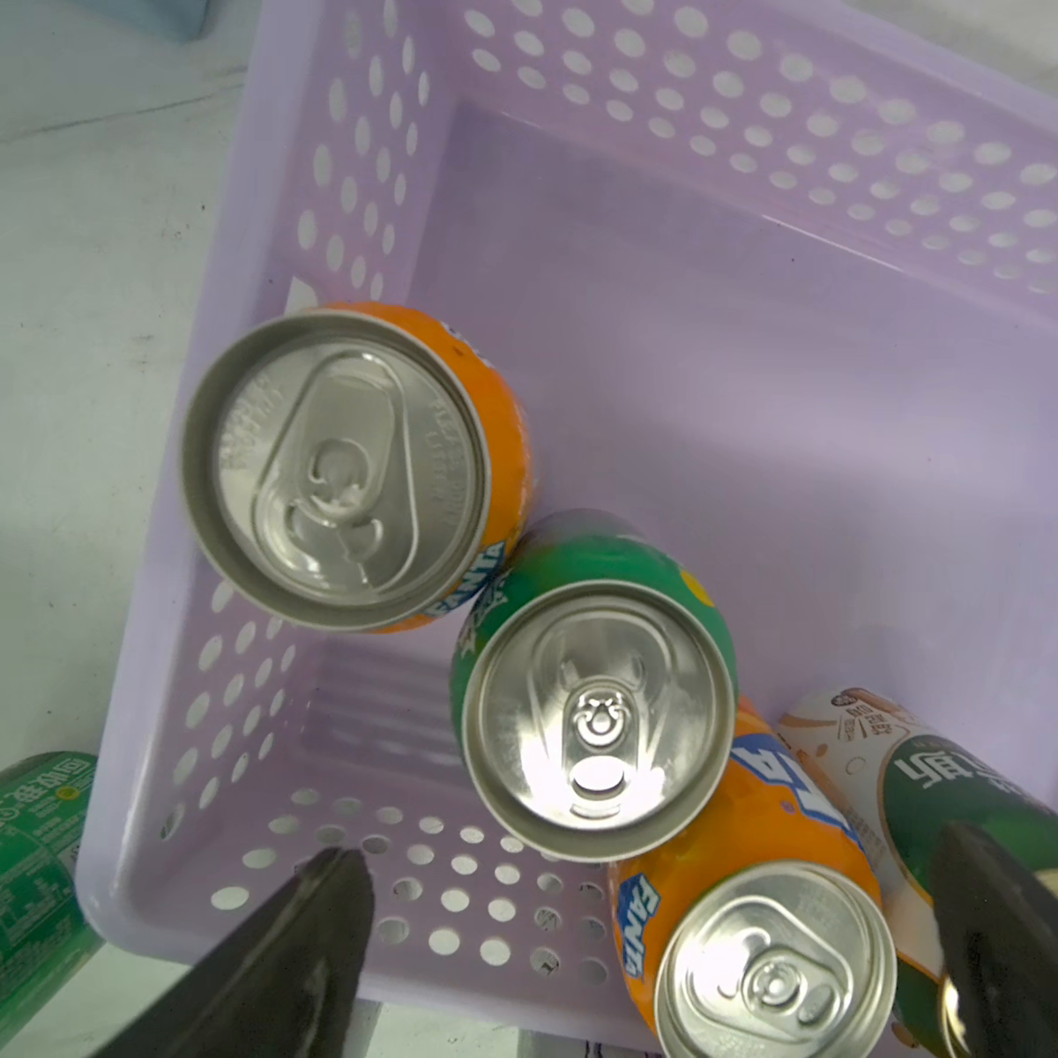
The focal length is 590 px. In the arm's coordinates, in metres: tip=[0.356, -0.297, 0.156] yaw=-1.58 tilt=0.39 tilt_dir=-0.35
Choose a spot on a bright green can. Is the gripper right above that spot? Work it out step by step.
Bright green can: pixel (596, 681)
Where the gripper would land: (600, 787)
Error right in the image ≈ 0.000 m
Error up in the image ≈ 0.020 m
Image right, in the arm's axes = (cos(yaw), sin(yaw)) = (cos(-1.58), sin(-1.58)) = (-0.009, -1.000)
Image up, in the arm's axes = (-sin(yaw), cos(yaw)) = (1.000, -0.009)
Move = error right × image right + error up × image up = 0.000 × (-0.009, -1.000) + 0.020 × (1.000, -0.009) = (0.020, 0.000) m
Target = tip + move = (0.356, -0.297) + (0.020, 0.000) = (0.376, -0.297) m
Length of the move = √(0.020² + 0.000²) = 0.02000 m
Lined up (within 0.02 m)? 0.02000 ≥ 0.02, so no
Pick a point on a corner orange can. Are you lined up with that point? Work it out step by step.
Corner orange can: pixel (354, 435)
Where the gripper would land: (600, 787)
Error right in the image ≈ -0.045 m
Error up in the image ≈ 0.066 m
Image right, in the arm's axes = (cos(yaw), sin(yaw)) = (cos(-1.58), sin(-1.58)) = (-0.009, -1.000)
Image up, in the arm's axes = (-sin(yaw), cos(yaw)) = (1.000, -0.009)
Move = error right × image right + error up × image up = -0.045 × (-0.009, -1.000) + 0.066 × (1.000, -0.009) = (0.066, 0.044) m
Target = tip + move = (0.356, -0.297) + (0.066, 0.044) = (0.422, -0.253) m
Length of the move = √(0.066² + 0.044²) = 0.079 m
Lined up (within 0.02 m)? 0.079 ≥ 0.02, so no
